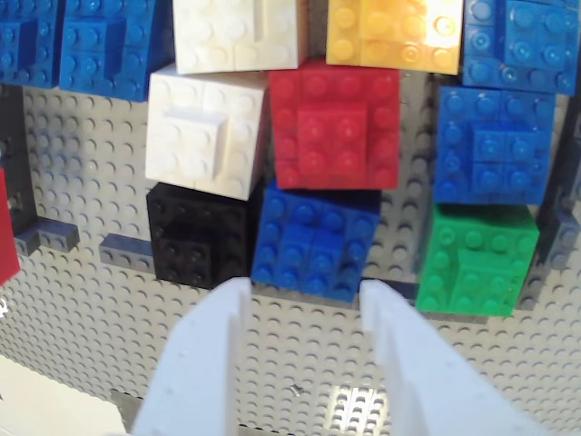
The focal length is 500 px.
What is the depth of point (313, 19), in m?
0.131
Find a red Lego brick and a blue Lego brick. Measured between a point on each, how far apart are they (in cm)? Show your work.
Red Lego brick: at (336, 113), depth: about 11.6 cm
Blue Lego brick: at (315, 233), depth: about 13.5 cm
Gap in the image plane: about 3.0 cm
Depth gap = 13.5 - 11.6 = 1.9 cm
Straight-line distance = sqrt(gap in the image plane^2 + depth gap^2) = sqrt(3.0^2 + 1.9^2) = 3.6 cm
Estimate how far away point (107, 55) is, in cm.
11.5
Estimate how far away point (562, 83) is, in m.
0.108
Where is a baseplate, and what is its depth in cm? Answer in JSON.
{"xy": [87, 322], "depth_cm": 20.7}
